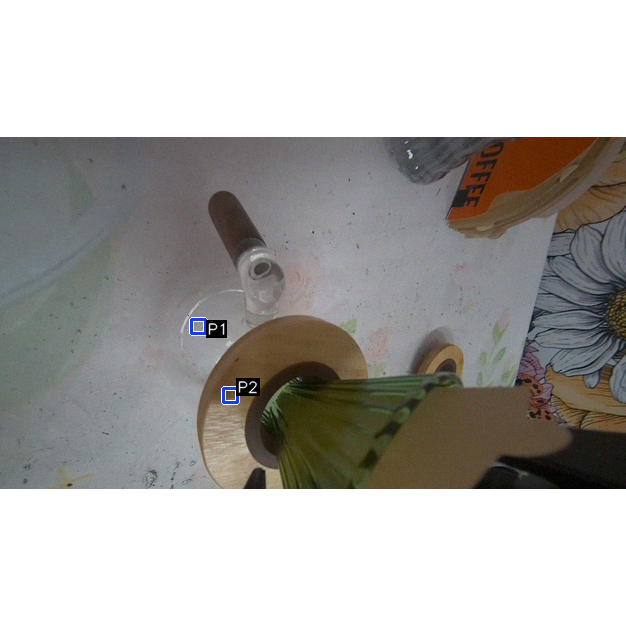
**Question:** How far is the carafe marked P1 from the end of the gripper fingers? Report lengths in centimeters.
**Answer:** 16.0cm

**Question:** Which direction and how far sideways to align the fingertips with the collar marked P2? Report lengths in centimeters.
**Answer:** 2.8cm to the left

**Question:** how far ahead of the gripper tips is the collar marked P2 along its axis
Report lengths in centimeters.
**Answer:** 2.9cm

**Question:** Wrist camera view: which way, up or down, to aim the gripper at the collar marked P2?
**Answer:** up

